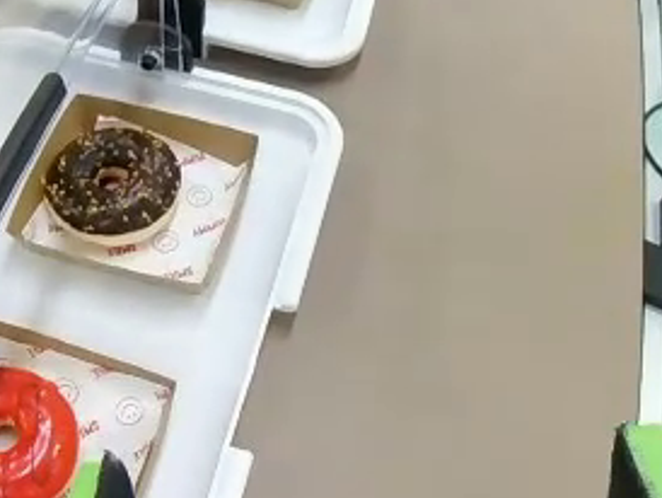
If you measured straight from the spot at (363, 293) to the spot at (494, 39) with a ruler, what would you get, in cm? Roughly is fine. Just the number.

29

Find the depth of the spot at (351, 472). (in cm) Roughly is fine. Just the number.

53

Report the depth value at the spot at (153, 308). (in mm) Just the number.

563

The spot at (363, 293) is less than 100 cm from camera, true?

Yes

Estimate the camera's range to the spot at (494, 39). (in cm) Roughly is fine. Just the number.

75

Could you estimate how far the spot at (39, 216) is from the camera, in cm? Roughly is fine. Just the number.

57

